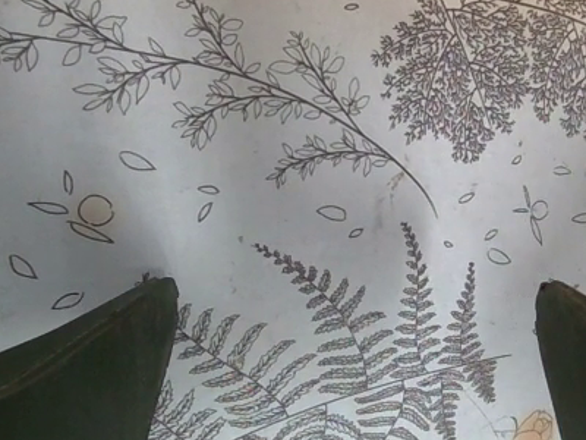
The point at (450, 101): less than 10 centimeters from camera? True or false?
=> False
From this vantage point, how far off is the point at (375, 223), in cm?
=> 17.3 centimeters
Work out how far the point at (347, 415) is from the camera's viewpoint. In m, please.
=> 0.181 meters
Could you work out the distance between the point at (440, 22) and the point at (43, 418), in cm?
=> 13.5 centimeters
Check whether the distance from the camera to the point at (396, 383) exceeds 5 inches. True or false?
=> True
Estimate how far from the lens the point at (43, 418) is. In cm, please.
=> 9.3 centimeters
